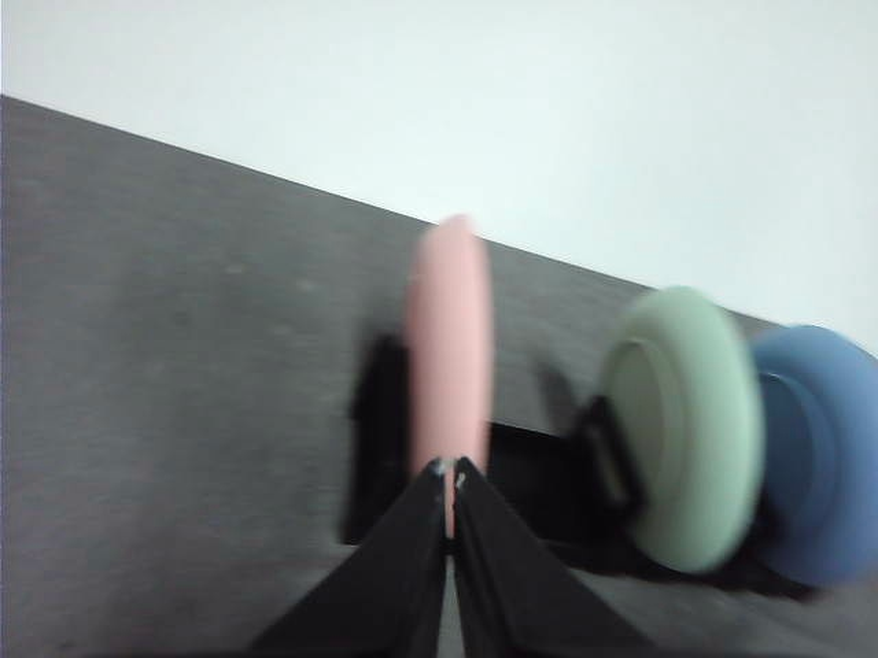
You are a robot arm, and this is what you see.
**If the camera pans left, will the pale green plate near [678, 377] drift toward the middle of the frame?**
no

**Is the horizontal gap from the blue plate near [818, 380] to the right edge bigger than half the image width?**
no

